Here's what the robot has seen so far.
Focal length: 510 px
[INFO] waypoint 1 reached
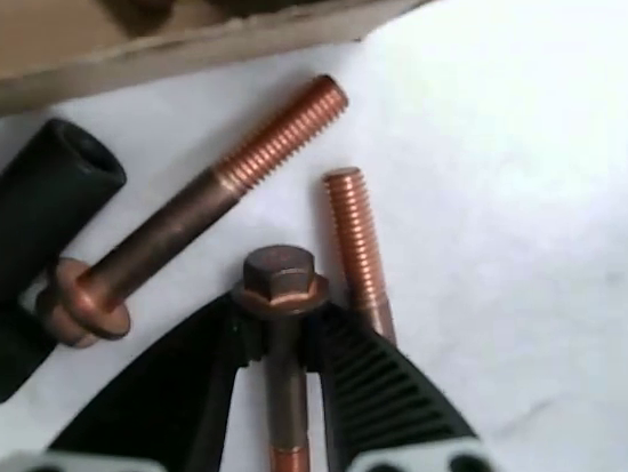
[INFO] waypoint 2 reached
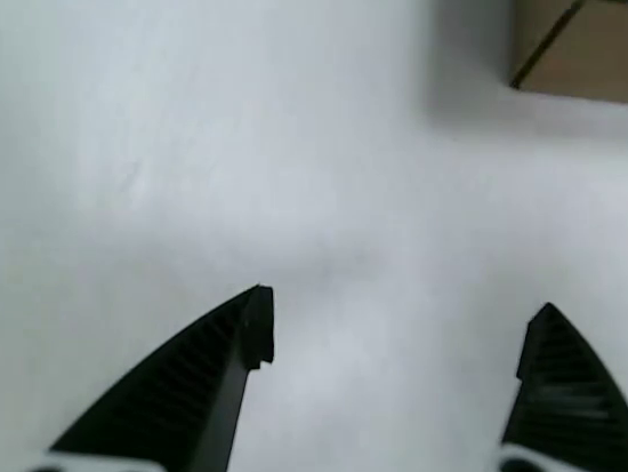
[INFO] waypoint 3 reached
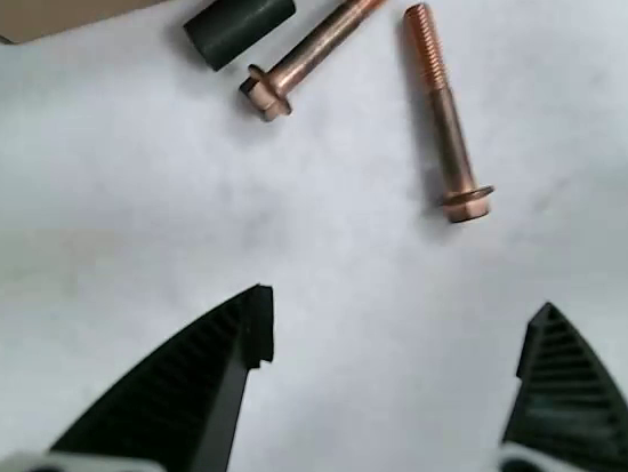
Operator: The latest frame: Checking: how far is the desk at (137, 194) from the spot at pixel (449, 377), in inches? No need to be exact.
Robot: approx. 5 in
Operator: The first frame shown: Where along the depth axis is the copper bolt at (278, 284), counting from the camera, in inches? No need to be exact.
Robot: approx. 5 in
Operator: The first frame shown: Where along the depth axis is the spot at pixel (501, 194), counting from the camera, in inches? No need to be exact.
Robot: approx. 5 in
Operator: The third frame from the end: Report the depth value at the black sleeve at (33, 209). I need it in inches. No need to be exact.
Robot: approx. 5 in
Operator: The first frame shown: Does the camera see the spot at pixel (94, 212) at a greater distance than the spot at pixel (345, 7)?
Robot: yes
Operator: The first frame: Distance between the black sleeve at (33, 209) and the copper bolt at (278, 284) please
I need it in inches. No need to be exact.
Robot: approx. 2 in
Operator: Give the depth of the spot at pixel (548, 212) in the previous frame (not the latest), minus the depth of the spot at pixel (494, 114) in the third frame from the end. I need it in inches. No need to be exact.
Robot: 2 in
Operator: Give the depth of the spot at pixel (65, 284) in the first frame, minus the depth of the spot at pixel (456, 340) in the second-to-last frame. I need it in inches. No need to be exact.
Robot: -2 in
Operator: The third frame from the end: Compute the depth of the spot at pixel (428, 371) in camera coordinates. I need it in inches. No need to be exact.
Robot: approx. 6 in
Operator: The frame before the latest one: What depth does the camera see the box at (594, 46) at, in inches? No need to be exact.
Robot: approx. 7 in
